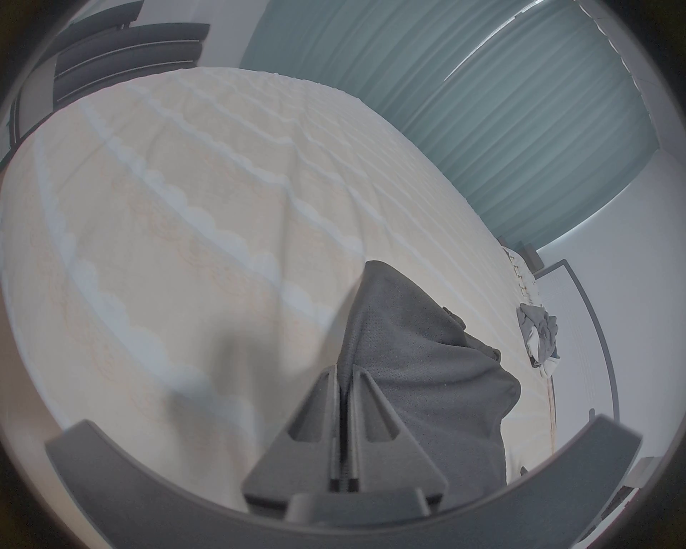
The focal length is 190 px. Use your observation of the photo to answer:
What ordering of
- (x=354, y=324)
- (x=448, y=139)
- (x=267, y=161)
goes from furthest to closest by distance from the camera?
(x=448, y=139) > (x=267, y=161) > (x=354, y=324)

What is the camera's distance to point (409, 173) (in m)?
0.443

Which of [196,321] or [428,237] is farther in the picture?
[428,237]

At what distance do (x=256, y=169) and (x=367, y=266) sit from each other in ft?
0.432

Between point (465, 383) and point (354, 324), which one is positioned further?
point (465, 383)

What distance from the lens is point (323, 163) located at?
21.2cm

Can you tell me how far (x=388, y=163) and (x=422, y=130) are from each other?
1169mm

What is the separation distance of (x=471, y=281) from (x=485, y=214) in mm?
1471

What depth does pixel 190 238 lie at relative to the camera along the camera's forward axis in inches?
3.53

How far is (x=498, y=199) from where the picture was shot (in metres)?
1.166

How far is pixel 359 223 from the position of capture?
0.196m

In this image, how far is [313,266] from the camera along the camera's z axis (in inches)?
5.30

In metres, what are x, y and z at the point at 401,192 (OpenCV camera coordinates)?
(0.111, -0.152, 0.319)

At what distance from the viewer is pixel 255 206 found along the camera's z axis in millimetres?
125

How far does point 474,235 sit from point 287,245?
2.305ft

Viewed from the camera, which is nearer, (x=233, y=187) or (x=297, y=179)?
(x=233, y=187)

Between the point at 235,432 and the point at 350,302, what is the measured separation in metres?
0.111

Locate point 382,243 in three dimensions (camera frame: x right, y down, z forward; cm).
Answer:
(4.7, -3.6, 20.6)

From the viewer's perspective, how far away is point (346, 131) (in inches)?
13.29

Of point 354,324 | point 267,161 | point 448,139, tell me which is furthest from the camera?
point 448,139

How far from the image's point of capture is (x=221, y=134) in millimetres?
137

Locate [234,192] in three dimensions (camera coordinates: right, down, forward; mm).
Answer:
(-79, -61, 119)

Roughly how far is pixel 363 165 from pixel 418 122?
1.298 metres
